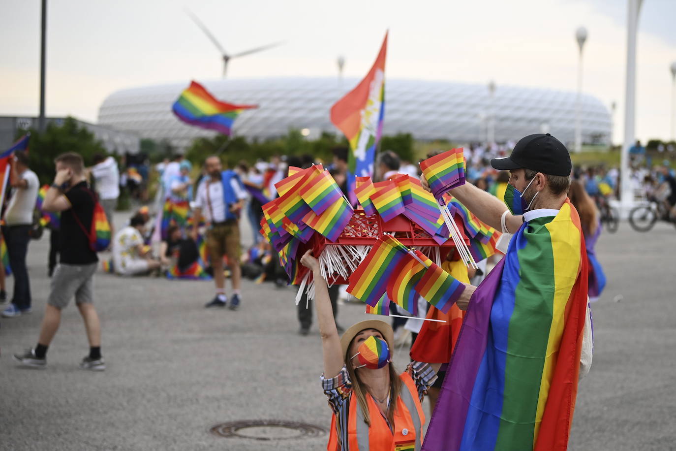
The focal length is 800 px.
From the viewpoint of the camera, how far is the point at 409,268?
10.3 ft

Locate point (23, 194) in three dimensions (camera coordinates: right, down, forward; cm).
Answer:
(-392, -39, 997)

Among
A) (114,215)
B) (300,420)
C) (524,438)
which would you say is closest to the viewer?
(524,438)

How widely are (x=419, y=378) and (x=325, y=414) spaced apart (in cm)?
236

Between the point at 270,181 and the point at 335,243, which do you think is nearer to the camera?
the point at 335,243

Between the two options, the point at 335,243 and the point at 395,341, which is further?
the point at 395,341

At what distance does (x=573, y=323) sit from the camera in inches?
118

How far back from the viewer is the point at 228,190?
36.1ft

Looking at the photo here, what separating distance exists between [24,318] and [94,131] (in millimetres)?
21778

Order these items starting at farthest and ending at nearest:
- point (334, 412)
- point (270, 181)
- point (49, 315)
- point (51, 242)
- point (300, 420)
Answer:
point (270, 181)
point (51, 242)
point (49, 315)
point (300, 420)
point (334, 412)

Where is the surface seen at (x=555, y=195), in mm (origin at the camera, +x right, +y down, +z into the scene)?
(870, -121, 3193)

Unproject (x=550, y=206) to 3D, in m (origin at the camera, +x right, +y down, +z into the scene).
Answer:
(0.85, -0.08, 3.19)

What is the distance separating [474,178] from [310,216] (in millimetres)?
15794

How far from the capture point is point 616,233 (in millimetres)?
24078

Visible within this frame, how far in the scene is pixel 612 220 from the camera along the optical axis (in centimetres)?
2603

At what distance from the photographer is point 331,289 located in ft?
27.8

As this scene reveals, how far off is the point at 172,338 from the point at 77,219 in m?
2.11

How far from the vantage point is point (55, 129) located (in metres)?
23.8

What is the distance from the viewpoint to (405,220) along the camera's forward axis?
334 centimetres

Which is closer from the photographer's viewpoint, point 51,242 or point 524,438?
point 524,438

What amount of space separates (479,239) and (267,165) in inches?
1039

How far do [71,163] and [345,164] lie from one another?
144 inches

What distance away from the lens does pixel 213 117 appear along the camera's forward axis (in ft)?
44.4
